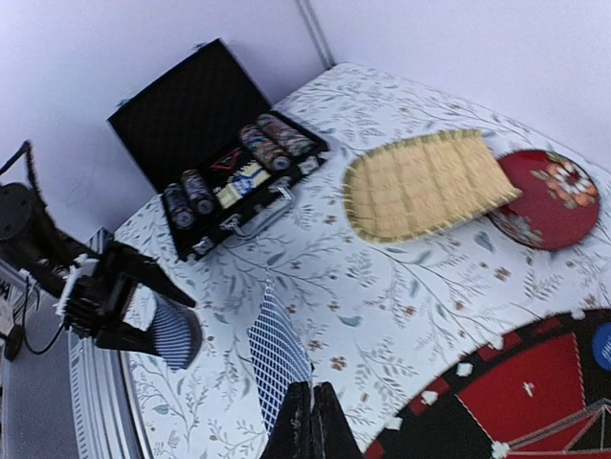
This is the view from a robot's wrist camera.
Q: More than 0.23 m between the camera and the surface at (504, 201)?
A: Yes.
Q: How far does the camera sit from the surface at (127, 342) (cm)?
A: 26.3 cm.
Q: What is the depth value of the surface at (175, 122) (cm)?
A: 61.2 cm.
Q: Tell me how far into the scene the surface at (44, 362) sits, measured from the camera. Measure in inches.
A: 20.3 in.
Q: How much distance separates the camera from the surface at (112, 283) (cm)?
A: 26.3 cm.
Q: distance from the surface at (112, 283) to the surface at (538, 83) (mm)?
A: 557 mm.
